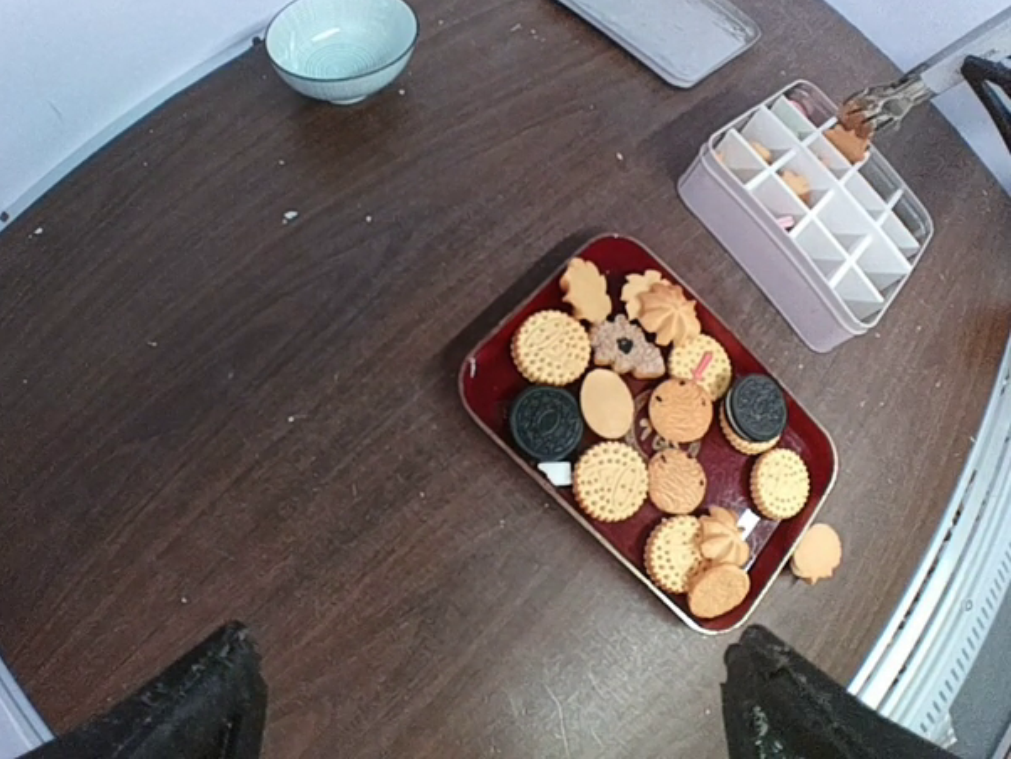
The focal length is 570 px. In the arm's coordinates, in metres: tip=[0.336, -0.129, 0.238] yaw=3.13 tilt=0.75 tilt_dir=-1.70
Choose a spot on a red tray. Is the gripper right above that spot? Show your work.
Red tray: at (491, 382)
Going straight down, the gripper lands at: (449, 590)
Error right in the picture ≈ 0.023 m
Error up in the picture ≈ 0.124 m
Picture right, in the arm's axes = (cos(yaw), sin(yaw)) = (cos(3.13), sin(3.13)) = (-1.000, 0.012)
Picture up, in the arm's axes = (-sin(yaw), cos(yaw)) = (-0.012, -1.000)
Move = error right × picture right + error up × picture up = 0.023 × (-1.000, 0.012) + 0.124 × (-0.012, -1.000) = (-0.024, -0.124) m
Target = tip + move = (0.336, -0.129) + (-0.024, -0.124) = (0.312, -0.253) m
Distance to move = √((-0.024)² + (-0.124)²) = 0.126 m
Lined up (within 0.02 m)? 0.126 ≥ 0.02, so no
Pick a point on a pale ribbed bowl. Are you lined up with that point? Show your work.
Pale ribbed bowl: at (336, 44)
Going straight down, the gripper lands at: (449, 590)
Error right in the picture ≈ -0.103 m
Error up in the picture ≈ 0.385 m
Picture right, in the arm's axes = (cos(yaw), sin(yaw)) = (cos(3.13), sin(3.13)) = (-1.000, 0.012)
Picture up, in the arm's axes = (-sin(yaw), cos(yaw)) = (-0.012, -1.000)
Move = error right × picture right + error up × picture up = -0.103 × (-1.000, 0.012) + 0.385 × (-0.012, -1.000) = (0.098, -0.386) m
Target = tip + move = (0.336, -0.129) + (0.098, -0.386) = (0.434, -0.515) m
Distance to move = √(0.098² + (-0.386)²) = 0.398 m
Lined up (within 0.02 m)? 0.398 ≥ 0.02, so no
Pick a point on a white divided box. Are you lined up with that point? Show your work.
White divided box: at (860, 229)
Going straight down, the gripper lands at: (449, 590)
Error right in the picture ≈ 0.307 m
Error up in the picture ≈ 0.245 m
Picture right, in the arm's axes = (cos(yaw), sin(yaw)) = (cos(3.13), sin(3.13)) = (-1.000, 0.012)
Picture up, in the arm's axes = (-sin(yaw), cos(yaw)) = (-0.012, -1.000)
Move = error right × picture right + error up × picture up = 0.307 × (-1.000, 0.012) + 0.245 × (-0.012, -1.000) = (-0.310, -0.241) m
Target = tip + move = (0.336, -0.129) + (-0.310, -0.241) = (0.026, -0.370) m
Distance to move = √((-0.310)² + (-0.241)²) = 0.393 m
Lined up (within 0.02 m)? 0.393 ≥ 0.02, so no
